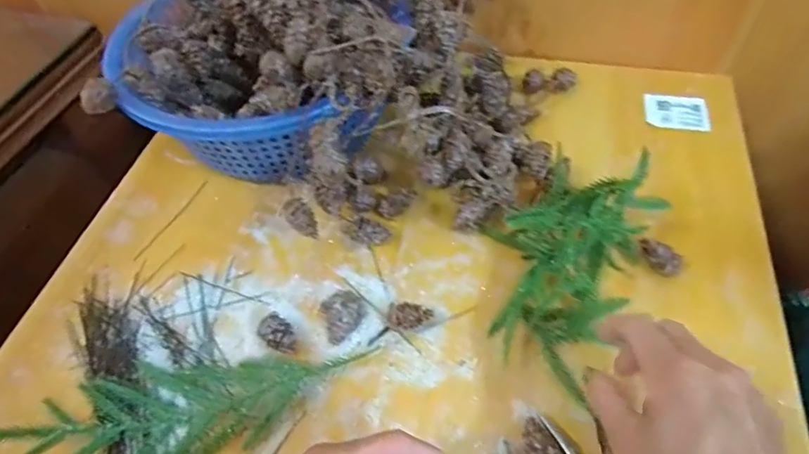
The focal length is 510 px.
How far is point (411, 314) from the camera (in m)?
0.381
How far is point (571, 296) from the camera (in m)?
0.341
